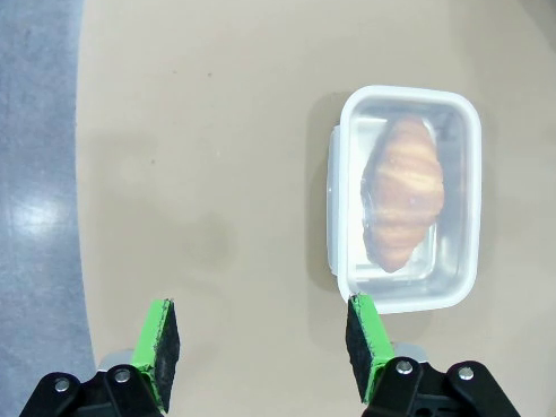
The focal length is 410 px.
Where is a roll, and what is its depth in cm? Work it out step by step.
Pixel: (402, 192)
Edges: (397, 119), (407, 261)
Size in the image = sqrt((407 - 397)^2 + (261 - 119)^2) = 142 px
Physical size ≈ 13.6 cm
Distance = focal length * physical size / size in the image = 410 * 13.6 / 142 = 39.3 cm
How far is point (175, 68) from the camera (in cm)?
35.6
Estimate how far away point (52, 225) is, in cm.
115.9
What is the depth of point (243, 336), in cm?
38.3
